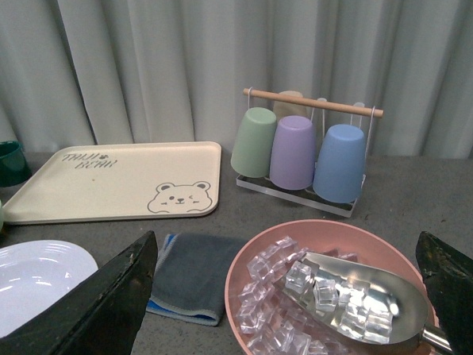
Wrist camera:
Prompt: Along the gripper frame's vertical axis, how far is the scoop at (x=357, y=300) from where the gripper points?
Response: down: 19.9 cm

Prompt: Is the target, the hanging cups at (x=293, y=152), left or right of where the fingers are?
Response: right

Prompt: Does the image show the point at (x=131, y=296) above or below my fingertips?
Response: below

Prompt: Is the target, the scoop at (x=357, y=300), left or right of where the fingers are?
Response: right

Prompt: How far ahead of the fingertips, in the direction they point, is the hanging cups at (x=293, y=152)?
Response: about 36.8 cm

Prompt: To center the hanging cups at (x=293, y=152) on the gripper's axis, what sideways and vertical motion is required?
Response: right: 5.2 cm, then down: 15.9 cm

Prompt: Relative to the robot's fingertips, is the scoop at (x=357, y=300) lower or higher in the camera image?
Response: lower

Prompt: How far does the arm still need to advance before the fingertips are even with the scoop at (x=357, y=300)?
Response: about 12.8 cm

